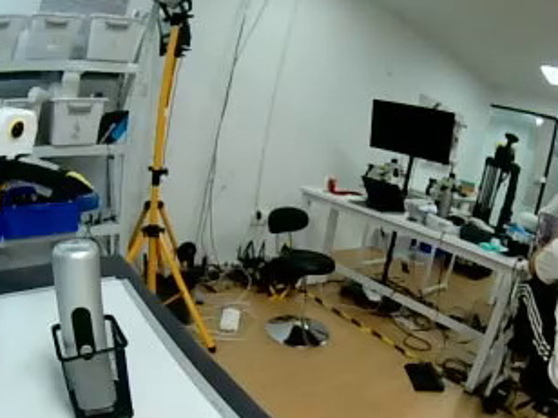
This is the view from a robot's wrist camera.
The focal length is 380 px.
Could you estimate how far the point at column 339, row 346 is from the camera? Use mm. 2048 mm
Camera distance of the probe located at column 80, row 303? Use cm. 32.4 cm
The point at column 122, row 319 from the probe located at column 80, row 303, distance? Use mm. 285 mm
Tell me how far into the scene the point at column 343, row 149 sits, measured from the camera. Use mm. 3615 mm
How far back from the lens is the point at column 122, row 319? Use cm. 58.4 cm
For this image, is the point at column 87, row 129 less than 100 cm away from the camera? no
